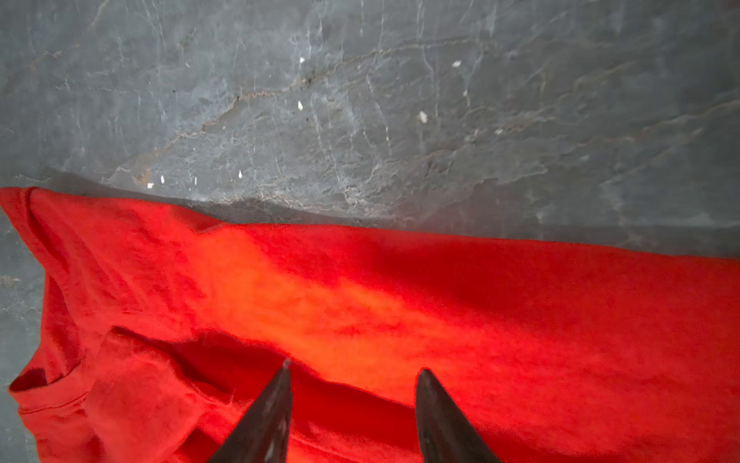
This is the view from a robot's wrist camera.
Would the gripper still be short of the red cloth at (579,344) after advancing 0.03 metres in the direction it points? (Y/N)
N

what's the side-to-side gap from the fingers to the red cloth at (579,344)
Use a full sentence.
The lateral shift required before the jaws line up with the red cloth at (579,344) is 9.8 centimetres to the right.

